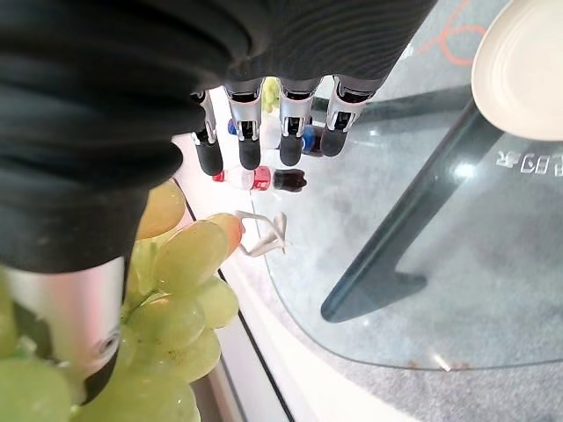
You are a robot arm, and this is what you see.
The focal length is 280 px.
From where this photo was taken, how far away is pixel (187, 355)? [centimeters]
Around 13 cm.
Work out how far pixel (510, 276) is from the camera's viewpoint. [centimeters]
Pixel (510, 276) sits about 36 cm away.
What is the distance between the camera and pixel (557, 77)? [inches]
It's about 12 in away.
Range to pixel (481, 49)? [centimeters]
About 33 cm.
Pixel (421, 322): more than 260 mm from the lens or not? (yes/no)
Yes
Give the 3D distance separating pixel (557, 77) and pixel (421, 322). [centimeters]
They're about 37 cm apart.
